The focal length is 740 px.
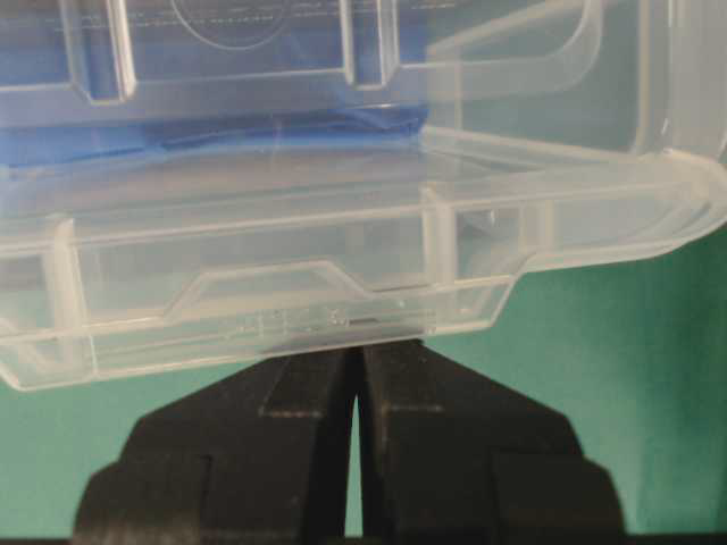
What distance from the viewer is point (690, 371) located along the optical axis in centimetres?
32.1

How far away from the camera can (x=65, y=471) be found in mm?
285

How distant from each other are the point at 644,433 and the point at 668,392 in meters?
0.02

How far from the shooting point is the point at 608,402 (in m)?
0.32

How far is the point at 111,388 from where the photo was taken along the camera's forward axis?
0.28 meters

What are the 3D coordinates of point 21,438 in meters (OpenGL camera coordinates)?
(-0.128, -0.059, -0.280)

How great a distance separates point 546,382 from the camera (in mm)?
310

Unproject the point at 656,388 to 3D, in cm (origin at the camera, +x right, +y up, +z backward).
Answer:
(12.9, -4.6, -32.1)

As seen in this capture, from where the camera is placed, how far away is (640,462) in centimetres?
32.9

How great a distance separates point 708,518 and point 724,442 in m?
0.04

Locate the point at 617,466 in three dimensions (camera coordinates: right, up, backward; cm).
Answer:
(11.5, -8.1, -32.7)

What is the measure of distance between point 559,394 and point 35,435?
211mm

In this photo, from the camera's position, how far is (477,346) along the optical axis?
0.30 m

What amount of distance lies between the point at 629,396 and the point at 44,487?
243 mm

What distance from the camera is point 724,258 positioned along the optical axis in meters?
0.31

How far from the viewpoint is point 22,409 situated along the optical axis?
27.7 cm
